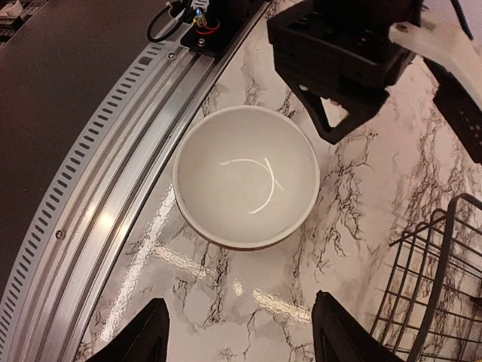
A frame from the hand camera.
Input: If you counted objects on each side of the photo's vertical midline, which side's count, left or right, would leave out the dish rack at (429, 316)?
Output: Left.
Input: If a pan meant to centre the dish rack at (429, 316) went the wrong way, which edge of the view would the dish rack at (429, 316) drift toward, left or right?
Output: Right.
